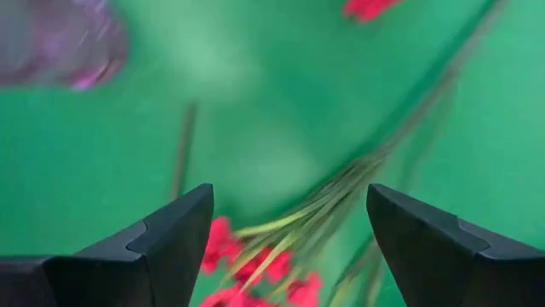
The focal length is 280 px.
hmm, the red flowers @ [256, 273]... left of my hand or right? Left.
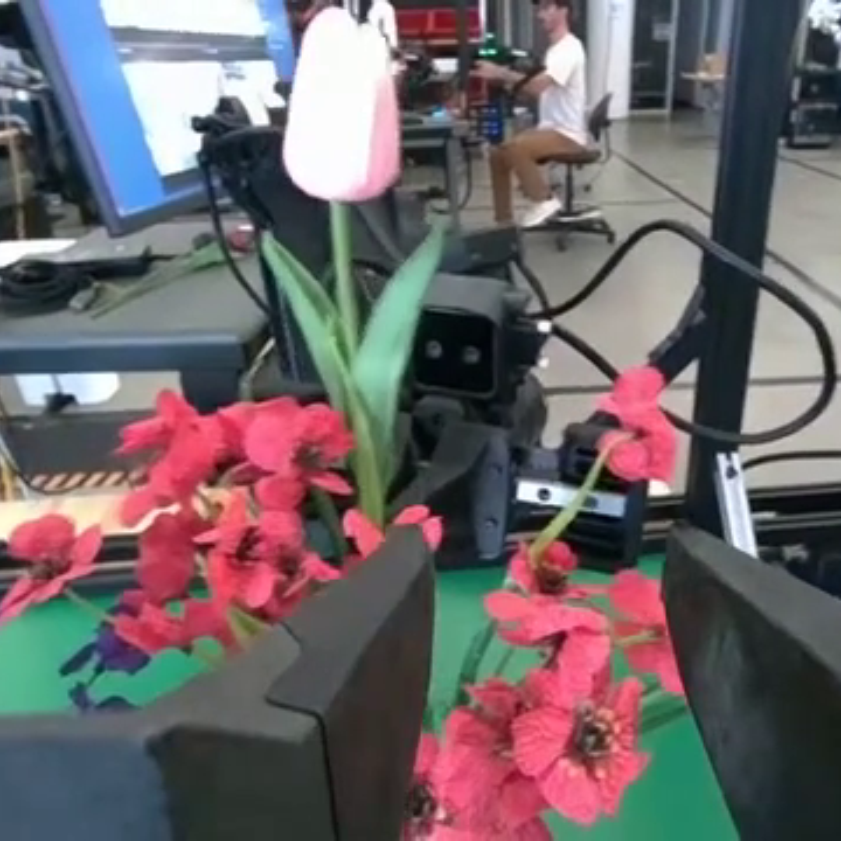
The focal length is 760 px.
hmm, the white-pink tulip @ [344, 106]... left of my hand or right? Left.
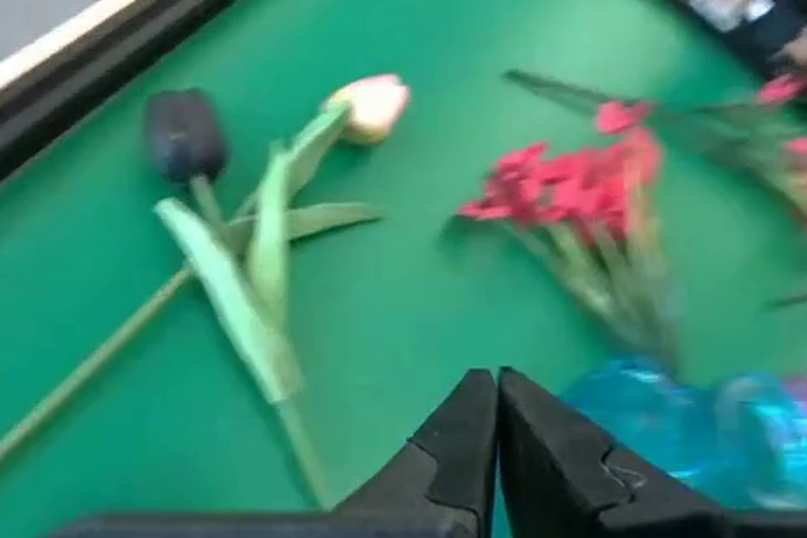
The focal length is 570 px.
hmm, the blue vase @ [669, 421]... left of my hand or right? Right.
